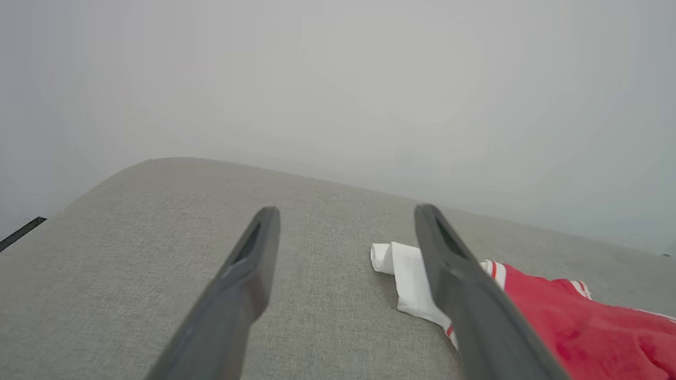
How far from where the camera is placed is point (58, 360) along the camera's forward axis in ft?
0.700

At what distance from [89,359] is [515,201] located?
65.4 cm

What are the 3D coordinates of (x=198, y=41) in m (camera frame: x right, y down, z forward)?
(-0.219, -0.234, 0.521)

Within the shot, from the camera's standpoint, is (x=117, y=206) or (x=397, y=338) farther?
(x=117, y=206)

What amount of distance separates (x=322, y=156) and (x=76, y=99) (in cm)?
44.1

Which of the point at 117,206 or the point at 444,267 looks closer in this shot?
the point at 444,267

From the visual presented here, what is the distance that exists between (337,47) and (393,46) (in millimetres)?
88

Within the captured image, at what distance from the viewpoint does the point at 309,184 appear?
433 millimetres

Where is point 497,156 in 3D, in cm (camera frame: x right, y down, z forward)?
(28.6, -6.0, 59.4)

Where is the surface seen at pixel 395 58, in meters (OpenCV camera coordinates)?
(0.091, -0.206, 0.516)

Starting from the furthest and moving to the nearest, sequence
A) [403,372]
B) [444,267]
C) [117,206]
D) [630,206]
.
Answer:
1. [630,206]
2. [117,206]
3. [403,372]
4. [444,267]

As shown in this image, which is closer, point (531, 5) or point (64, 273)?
point (64, 273)

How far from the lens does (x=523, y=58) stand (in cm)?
50.9

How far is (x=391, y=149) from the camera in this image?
0.593m

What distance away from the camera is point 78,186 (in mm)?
670

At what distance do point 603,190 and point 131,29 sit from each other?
34.65 inches

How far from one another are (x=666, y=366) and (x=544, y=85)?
1.477 ft

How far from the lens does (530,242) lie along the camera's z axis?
1.249ft

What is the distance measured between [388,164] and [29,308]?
1.626ft

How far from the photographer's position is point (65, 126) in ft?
2.010

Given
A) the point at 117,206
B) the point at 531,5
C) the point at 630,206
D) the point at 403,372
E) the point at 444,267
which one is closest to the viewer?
the point at 444,267

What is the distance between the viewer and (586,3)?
1.534ft

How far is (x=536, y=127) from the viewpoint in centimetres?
56.4
